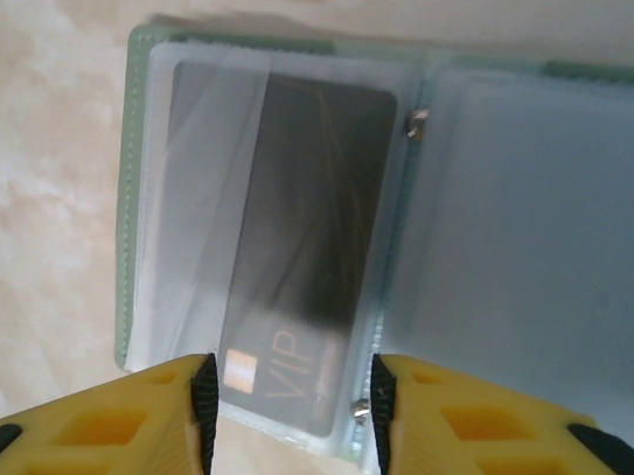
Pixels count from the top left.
Taken left-right from the claw, the small rivet @ (x=417, y=119) is located 2.6 centimetres to the right.
The off-center distance of the card holder @ (x=334, y=203) from the gripper centerline is 0.9 centimetres to the right.
Compared with the fingertips, the black card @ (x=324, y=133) sits off to the side by 0.7 centimetres to the right.
Depth-wise, along the approach, the black card lies in front of the fingers by 2.9 centimetres.
Ignoring sideways offset, the small rivet @ (x=417, y=119) is ahead of the fingertips along the gripper's pointing direction by 2.6 centimetres.
